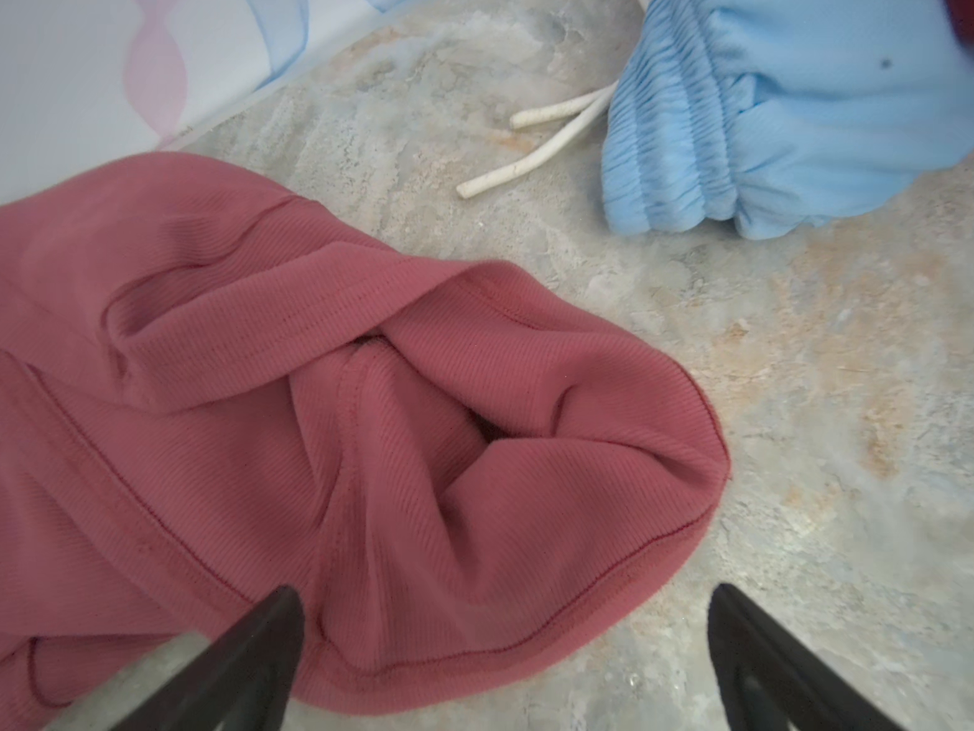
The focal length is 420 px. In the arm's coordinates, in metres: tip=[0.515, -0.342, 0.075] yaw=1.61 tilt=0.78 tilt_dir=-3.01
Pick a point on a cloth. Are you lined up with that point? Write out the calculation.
Cloth: at (231, 402)
Spot straight below the gripper: (510, 588)
Gap right in the picture ≈ -0.098 m
Gap up in the picture ≈ 0.055 m
Picture right, in the arm's axes = (cos(yaw), sin(yaw)) = (cos(1.61), sin(1.61)) = (-0.039, 0.999)
Picture up, in the arm's axes = (-sin(yaw), cos(yaw)) = (-0.999, -0.039)
Move = gap right * picture right + gap up * picture up = -0.098 * (-0.039, 0.999) + 0.055 * (-0.999, -0.039) = (-0.051, -0.100) m
New position = tip + move = (0.515, -0.342) + (-0.051, -0.100) = (0.464, -0.442) m
Distance to move = sqrt((-0.051)^2 + (-0.100)^2) = 0.112 m
Lined up (within 0.02 m)? 0.112 >= 0.02, so no
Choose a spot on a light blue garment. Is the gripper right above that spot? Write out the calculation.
Light blue garment: at (795, 97)
Spot straight below the gripper: (510, 588)
Gap right in the picture ≈ 0.093 m
Gap up in the picture ≈ 0.134 m
Picture right, in the arm's axes = (cos(yaw), sin(yaw)) = (cos(1.61), sin(1.61)) = (-0.039, 0.999)
Picture up, in the arm's axes = (-sin(yaw), cos(yaw)) = (-0.999, -0.039)
Move = gap right * picture right + gap up * picture up = 0.093 * (-0.039, 0.999) + 0.134 * (-0.999, -0.039) = (-0.137, 0.088) m
New position = tip + move = (0.515, -0.342) + (-0.137, 0.088) = (0.378, -0.254) m
Distance to move = sqrt((-0.137)^2 + 0.088^2) = 0.163 m
Lined up (within 0.02 m)? 0.163 >= 0.02, so no
